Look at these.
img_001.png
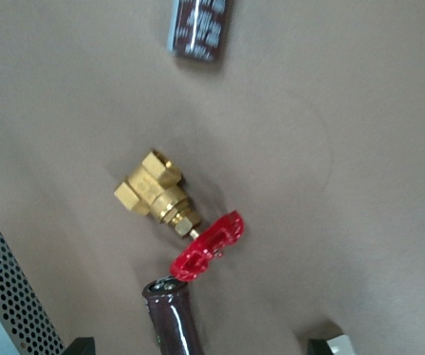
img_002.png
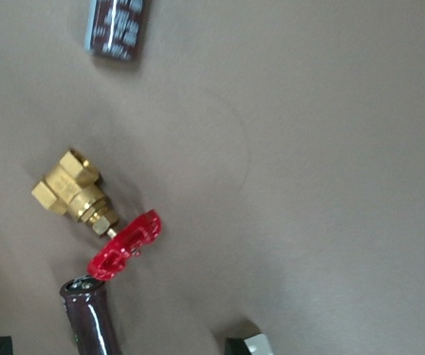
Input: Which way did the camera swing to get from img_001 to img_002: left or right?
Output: Right.
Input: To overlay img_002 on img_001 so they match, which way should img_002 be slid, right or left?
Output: Right.
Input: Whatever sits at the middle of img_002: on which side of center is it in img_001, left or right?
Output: Right.
